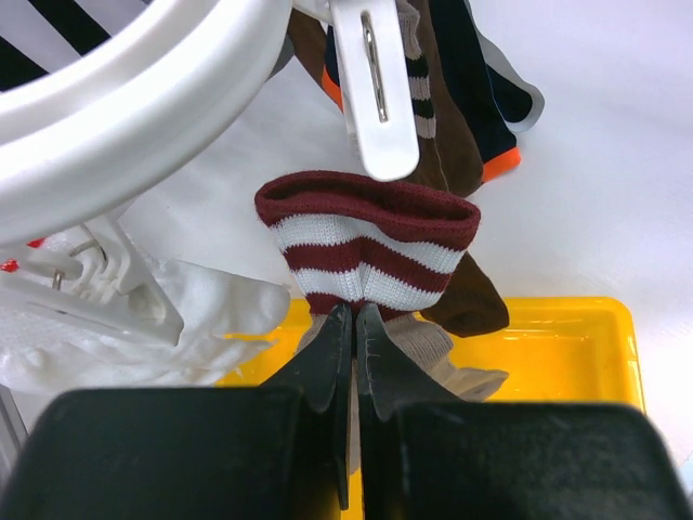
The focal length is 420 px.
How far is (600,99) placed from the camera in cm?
47.0

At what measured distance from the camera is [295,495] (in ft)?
0.134

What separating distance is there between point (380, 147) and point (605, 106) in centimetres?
47.5

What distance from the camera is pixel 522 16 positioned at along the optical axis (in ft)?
1.788

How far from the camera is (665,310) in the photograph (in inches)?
14.84

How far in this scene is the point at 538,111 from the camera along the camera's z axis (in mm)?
441

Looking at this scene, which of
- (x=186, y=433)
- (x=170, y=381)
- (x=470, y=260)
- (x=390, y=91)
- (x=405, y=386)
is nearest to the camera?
(x=186, y=433)

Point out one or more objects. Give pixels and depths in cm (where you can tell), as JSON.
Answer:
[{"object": "hanger", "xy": [130, 103]}, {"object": "beige sock", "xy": [423, 343], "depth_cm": 15.1}, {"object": "maroon-and-white striped sock", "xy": [368, 244], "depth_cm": 13.0}]

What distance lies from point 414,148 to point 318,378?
60 millimetres

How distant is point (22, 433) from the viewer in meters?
0.545

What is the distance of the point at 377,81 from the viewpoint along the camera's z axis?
0.100 meters

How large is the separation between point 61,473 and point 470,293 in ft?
0.973

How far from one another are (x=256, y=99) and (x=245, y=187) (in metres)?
0.157

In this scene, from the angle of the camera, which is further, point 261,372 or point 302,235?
point 261,372

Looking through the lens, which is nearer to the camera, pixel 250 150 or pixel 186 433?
pixel 186 433

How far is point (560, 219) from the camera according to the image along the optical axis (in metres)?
0.436

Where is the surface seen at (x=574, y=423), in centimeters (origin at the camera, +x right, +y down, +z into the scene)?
(1.7, 1.2, 3.2)

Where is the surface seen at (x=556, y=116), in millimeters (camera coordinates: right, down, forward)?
(233, -165, 479)
